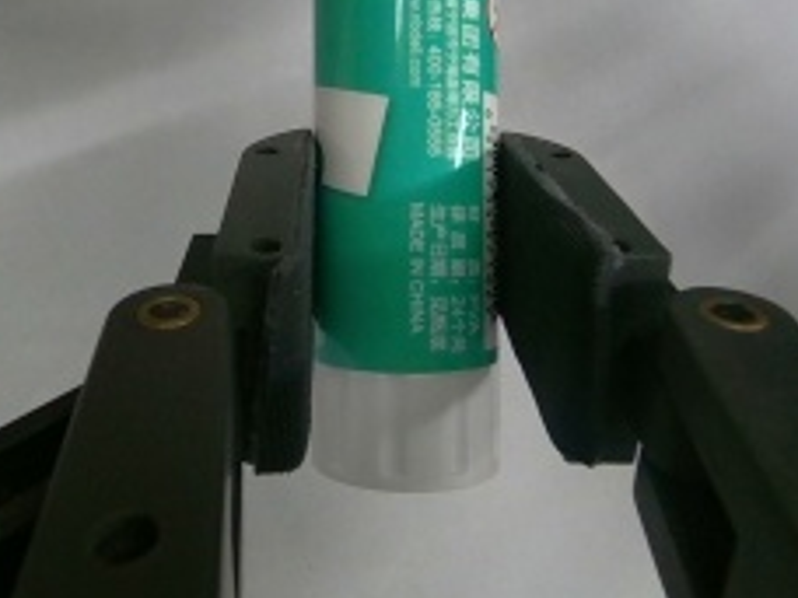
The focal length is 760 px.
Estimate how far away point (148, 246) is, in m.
0.141
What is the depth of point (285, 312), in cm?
7.4
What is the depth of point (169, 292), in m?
0.073
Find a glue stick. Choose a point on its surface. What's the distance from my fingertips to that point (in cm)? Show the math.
Where the fingertips would meet: at (421, 206), depth: about 11.2 cm
Glue stick: at (407, 124), depth: about 8.6 cm
Ahead = object depth - fingertip depth = 8.6 - 11.2 = -2.6 cm
Right of the fingertips: about -0.4 cm
Down from the fingertips: about -1.0 cm
Total distance = sqrt(ahead^2 + right^2 + down^2) = sqrt((-2.6)^2 + (-0.4)^2 + (-1.0)^2) = 2.8 cm
